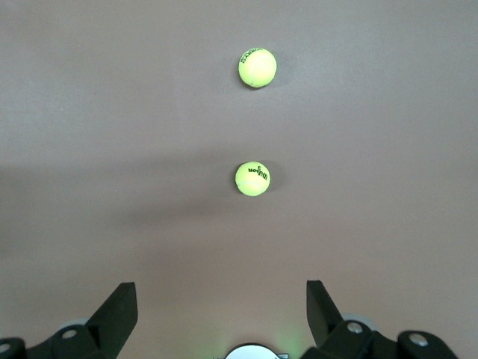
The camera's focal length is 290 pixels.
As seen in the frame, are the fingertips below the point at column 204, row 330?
No.
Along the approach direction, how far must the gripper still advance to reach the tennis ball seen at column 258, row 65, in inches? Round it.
Approx. 14 in.
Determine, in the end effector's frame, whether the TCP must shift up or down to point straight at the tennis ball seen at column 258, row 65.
Shift up.
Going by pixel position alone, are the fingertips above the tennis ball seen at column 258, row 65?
No.
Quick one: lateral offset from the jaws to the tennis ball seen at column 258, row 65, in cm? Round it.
Roughly 4 cm right.
